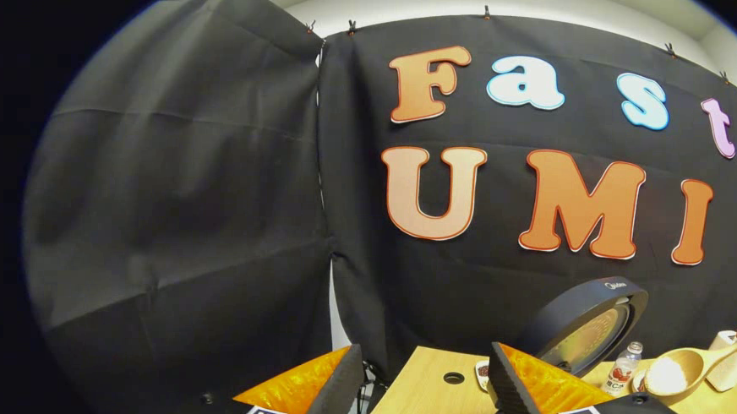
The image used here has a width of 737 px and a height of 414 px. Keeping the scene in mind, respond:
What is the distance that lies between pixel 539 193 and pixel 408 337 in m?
0.767

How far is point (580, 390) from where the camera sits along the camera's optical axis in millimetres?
57

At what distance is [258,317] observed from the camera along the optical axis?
0.642 metres

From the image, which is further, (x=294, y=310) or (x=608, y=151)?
(x=294, y=310)

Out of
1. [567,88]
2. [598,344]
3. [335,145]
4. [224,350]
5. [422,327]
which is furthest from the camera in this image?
[335,145]

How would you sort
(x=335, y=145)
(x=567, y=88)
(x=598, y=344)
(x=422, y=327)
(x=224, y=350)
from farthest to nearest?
1. (x=335, y=145)
2. (x=422, y=327)
3. (x=567, y=88)
4. (x=224, y=350)
5. (x=598, y=344)

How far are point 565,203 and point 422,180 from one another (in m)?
0.436

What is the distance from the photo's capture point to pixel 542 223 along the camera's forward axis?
24.39 inches

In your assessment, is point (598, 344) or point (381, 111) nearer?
point (598, 344)

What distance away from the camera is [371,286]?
99.1cm

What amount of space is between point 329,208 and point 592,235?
875 millimetres

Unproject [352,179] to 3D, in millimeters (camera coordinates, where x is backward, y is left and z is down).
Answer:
(-974, 58, -113)

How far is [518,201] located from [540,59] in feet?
1.856

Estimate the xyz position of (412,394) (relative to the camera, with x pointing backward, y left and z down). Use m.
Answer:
(-0.515, -0.086, 0.526)

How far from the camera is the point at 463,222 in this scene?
753mm

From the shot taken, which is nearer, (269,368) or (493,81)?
(269,368)

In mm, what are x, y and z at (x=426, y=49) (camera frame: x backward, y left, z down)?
(-825, -172, -669)

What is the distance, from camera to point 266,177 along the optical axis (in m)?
0.760

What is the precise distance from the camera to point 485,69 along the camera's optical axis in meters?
0.721

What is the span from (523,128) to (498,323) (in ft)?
2.238

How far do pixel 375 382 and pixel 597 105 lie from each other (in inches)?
61.86

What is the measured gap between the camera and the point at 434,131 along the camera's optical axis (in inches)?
31.38

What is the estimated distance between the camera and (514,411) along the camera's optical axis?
0.068 meters
